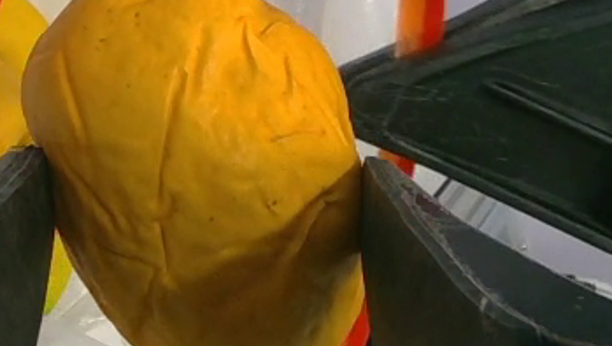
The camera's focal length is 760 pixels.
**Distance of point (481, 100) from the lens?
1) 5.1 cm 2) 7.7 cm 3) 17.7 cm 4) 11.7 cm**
3) 17.7 cm

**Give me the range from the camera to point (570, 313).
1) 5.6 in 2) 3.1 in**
2) 3.1 in

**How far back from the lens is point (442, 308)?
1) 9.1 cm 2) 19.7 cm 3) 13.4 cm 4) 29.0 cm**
1) 9.1 cm

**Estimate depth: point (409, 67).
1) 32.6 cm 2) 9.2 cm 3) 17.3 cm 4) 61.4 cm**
3) 17.3 cm

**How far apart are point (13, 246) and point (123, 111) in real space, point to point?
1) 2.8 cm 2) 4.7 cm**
1) 2.8 cm

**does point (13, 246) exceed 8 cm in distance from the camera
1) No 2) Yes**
2) Yes

